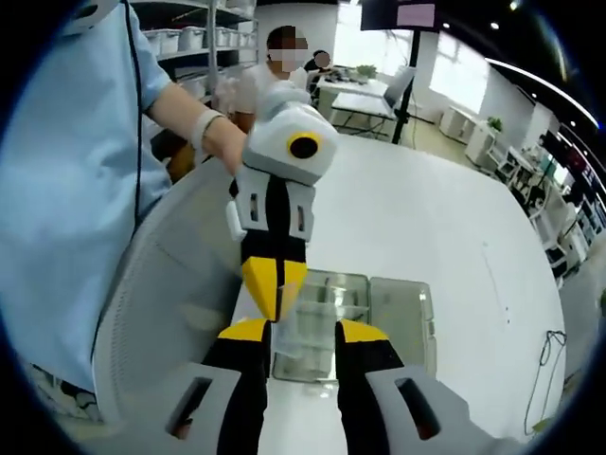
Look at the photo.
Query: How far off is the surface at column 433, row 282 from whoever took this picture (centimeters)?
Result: ~32.3 centimeters.
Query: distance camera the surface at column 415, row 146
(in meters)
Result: ~2.452 meters.
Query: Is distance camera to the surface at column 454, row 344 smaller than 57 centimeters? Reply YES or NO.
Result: YES.
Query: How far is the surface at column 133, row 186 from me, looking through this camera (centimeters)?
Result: ~17.2 centimeters.
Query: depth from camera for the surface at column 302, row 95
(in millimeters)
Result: ~148 millimeters.
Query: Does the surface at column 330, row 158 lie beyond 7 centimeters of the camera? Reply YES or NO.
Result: YES.
